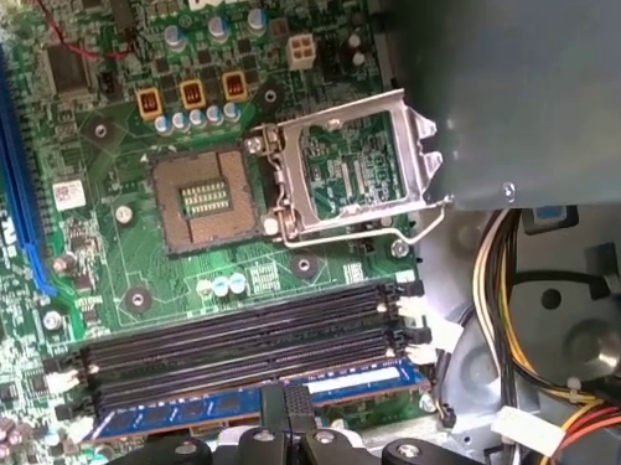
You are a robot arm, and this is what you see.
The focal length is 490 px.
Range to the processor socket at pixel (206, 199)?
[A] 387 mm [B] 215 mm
[B] 215 mm
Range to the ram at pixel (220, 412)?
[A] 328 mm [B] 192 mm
[B] 192 mm
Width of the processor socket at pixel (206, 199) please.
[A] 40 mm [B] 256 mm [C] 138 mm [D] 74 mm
[A] 40 mm
